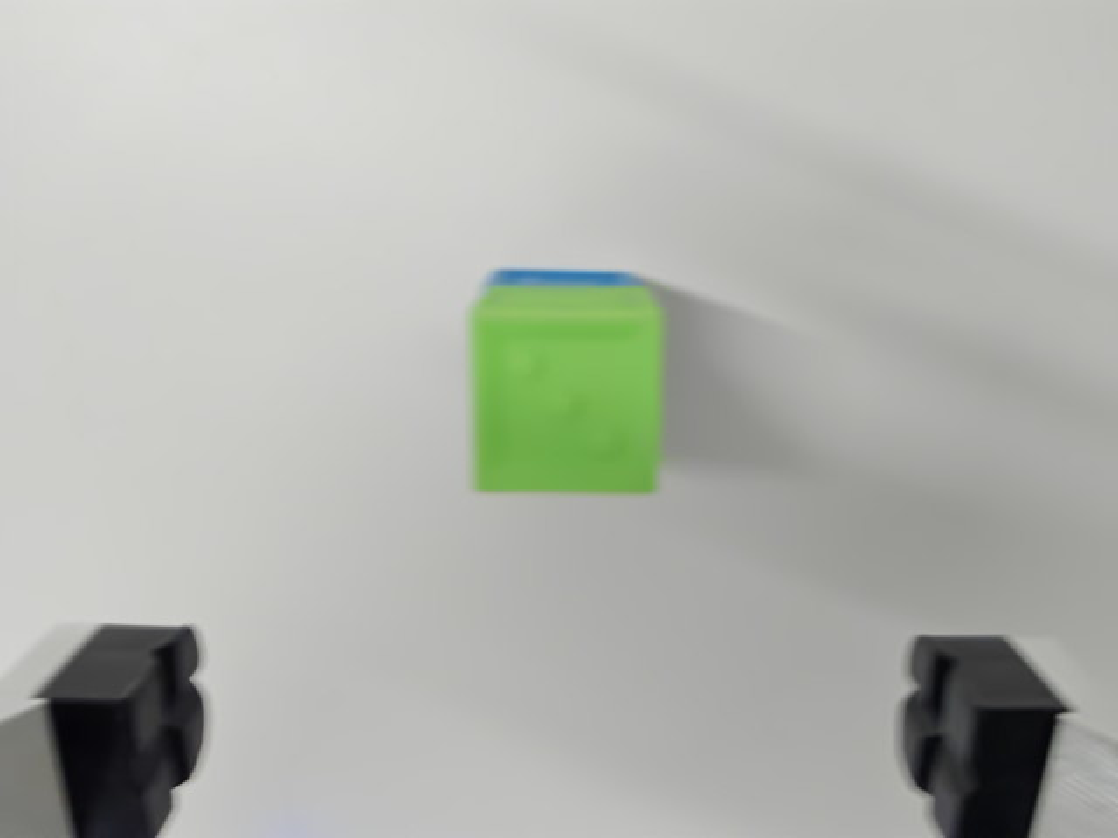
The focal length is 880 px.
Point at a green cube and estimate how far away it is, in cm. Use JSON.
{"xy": [568, 344], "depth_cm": 24.4}
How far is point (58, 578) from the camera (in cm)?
37.4
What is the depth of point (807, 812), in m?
0.41
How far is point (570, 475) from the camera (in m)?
0.25
